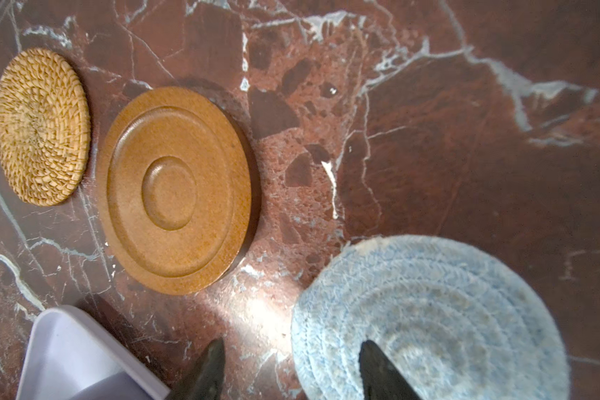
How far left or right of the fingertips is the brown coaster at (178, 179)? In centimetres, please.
left: 6.2 cm

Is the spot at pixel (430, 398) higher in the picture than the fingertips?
no

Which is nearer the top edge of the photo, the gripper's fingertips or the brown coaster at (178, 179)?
the brown coaster at (178, 179)

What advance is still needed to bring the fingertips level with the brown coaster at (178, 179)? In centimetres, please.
7.2 cm

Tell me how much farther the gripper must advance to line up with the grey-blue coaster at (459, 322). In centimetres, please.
0.7 cm

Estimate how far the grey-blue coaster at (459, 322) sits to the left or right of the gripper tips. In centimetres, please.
right: 7.2 cm

